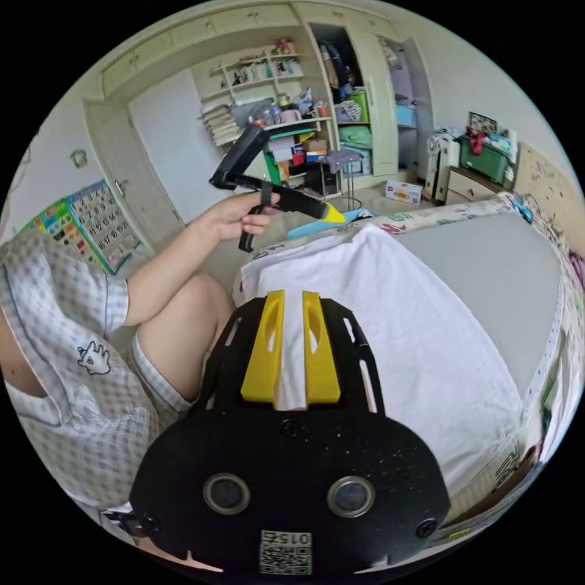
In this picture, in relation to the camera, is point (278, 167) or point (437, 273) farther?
point (278, 167)

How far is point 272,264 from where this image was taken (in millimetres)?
383

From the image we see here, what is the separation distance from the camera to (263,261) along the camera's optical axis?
0.40 meters

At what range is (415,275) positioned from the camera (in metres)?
0.26

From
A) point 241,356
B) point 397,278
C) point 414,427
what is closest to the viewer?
point 241,356

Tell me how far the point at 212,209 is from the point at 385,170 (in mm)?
2619

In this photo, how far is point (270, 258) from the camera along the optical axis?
0.40 meters

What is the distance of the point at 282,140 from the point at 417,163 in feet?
6.50

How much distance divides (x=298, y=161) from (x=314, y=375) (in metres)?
2.52

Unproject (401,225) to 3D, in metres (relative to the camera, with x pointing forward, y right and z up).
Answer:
(0.432, 0.323, 0.212)

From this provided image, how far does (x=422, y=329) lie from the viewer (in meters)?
0.20

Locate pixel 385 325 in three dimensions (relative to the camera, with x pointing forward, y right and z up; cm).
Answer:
(22.1, 13.0, -4.1)

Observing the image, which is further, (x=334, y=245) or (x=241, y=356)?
(x=334, y=245)

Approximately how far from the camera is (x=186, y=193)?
2.02 metres

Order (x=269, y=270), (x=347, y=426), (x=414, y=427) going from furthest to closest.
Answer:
(x=269, y=270), (x=414, y=427), (x=347, y=426)

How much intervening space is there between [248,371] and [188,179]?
2922mm

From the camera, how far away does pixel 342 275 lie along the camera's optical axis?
0.30 metres

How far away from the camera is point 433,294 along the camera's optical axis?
0.23 m

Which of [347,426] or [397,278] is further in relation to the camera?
[397,278]

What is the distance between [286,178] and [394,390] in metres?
2.41

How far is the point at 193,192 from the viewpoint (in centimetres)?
205.1

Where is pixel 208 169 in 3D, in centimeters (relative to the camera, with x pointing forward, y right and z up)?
(188.1, -122.0, 180.3)
